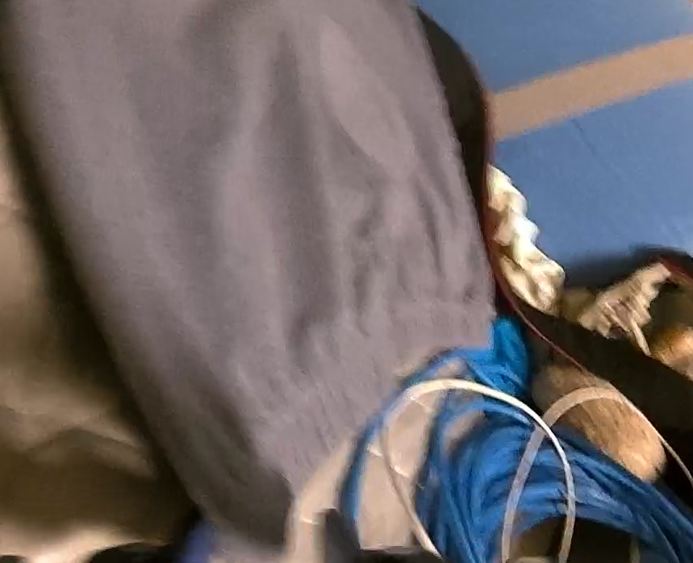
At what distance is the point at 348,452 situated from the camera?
24.8 centimetres

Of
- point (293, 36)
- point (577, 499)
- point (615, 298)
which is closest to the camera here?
point (293, 36)

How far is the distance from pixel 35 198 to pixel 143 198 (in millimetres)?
31

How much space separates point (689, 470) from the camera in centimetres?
42.8

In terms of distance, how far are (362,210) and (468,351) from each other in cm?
17.4

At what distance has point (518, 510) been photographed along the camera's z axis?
0.373 meters

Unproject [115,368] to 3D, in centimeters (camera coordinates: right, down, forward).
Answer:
(-6.3, 2.3, 15.5)

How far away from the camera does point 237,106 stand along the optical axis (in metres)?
0.208

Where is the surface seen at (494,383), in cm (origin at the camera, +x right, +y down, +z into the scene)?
(11.3, 7.4, 44.1)

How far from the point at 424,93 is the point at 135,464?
401 millimetres

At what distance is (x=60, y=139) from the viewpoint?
0.143 m

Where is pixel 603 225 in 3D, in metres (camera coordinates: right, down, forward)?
(0.252, -0.062, 0.549)

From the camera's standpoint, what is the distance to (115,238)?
0.486 feet

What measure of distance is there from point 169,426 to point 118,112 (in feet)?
0.306

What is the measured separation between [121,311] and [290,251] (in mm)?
81

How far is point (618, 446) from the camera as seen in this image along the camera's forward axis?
41.0cm

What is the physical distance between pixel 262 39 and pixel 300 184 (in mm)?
64

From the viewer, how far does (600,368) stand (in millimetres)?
466

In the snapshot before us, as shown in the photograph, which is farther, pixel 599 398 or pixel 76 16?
pixel 599 398

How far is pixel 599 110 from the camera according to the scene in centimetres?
53.4

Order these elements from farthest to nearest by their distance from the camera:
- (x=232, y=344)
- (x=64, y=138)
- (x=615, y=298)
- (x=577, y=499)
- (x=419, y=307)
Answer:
(x=615, y=298), (x=577, y=499), (x=419, y=307), (x=232, y=344), (x=64, y=138)

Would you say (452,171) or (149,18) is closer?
(149,18)

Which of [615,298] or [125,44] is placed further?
[615,298]
